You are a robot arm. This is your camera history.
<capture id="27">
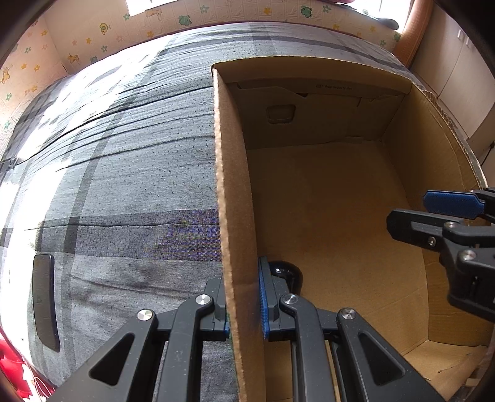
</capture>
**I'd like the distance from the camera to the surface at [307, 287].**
155 millimetres.

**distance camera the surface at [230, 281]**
67 millimetres.

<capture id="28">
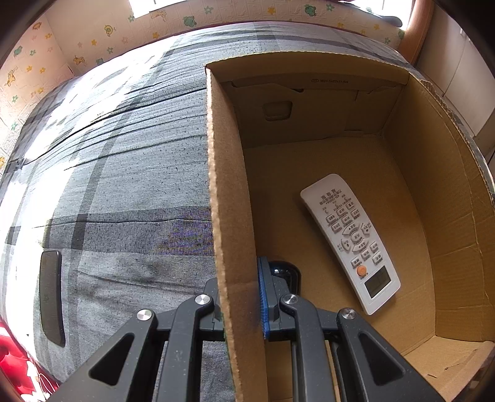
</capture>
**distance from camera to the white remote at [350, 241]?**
144 millimetres.

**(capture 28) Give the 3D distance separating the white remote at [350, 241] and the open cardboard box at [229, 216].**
117 millimetres.

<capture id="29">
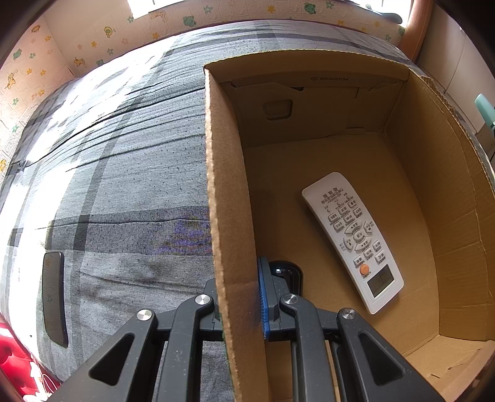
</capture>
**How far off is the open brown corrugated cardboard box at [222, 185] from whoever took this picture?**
83 millimetres.

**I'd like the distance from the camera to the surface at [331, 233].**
145 millimetres.

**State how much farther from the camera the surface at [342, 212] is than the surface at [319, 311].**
74 millimetres.

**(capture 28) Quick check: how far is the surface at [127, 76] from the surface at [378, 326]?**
764 millimetres.

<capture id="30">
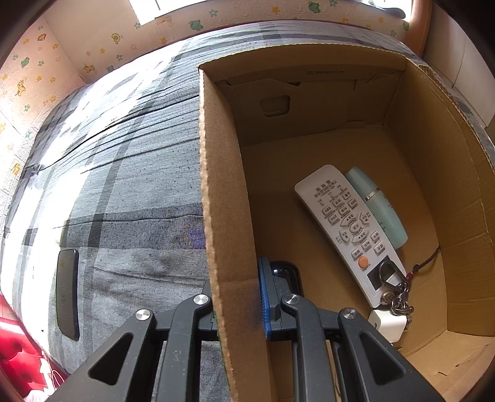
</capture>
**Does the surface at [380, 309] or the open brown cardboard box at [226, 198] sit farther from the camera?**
The surface at [380, 309].

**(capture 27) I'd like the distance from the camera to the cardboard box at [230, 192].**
83 millimetres.

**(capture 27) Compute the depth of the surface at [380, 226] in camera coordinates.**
168 millimetres.

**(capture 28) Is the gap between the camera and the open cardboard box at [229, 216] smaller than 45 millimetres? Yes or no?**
No.

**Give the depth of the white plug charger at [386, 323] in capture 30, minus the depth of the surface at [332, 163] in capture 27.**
-98 millimetres.

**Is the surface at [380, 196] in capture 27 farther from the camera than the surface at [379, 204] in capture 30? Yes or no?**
Yes.

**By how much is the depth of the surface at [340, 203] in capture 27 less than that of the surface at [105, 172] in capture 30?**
93 millimetres.

